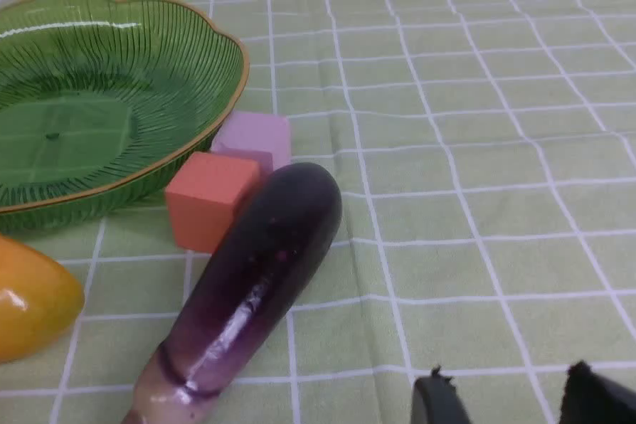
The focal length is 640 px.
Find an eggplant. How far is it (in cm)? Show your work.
Location: (248, 292)
Endpoints: (187, 299), (262, 344)
Size in pixels = sqrt((262 - 187)^2 + (344 - 299)^2) = 87 px
Physical size ≈ 3.5 cm
Distance from the camera = focal length * physical size / size in pixels = 640 * 3.5 / 87 = 25.7 cm
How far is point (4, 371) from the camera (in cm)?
27.8
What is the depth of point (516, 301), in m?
0.29
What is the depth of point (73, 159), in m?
0.39
